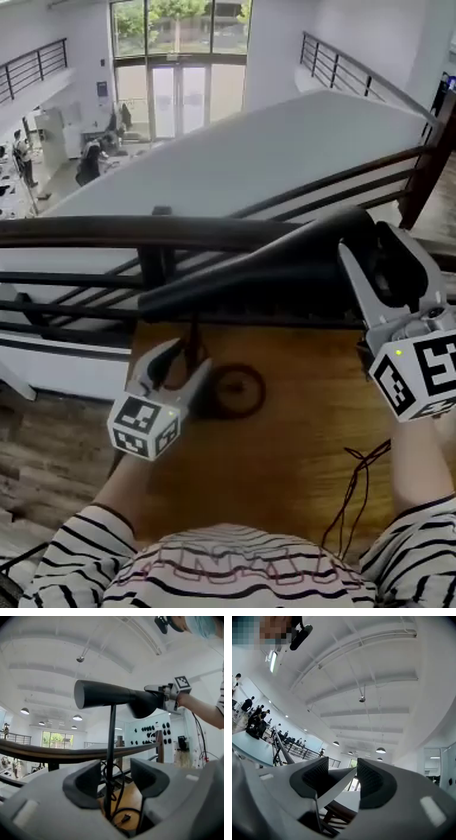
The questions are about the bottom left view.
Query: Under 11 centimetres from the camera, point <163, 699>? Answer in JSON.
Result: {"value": false}
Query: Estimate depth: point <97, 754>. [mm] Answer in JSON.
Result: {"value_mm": 398}
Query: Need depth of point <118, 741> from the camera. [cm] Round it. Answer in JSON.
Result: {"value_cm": 244}
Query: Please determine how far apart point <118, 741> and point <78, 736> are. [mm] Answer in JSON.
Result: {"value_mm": 4881}
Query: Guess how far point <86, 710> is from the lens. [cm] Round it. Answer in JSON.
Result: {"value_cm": 491}
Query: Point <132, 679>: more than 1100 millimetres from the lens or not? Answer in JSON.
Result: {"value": true}
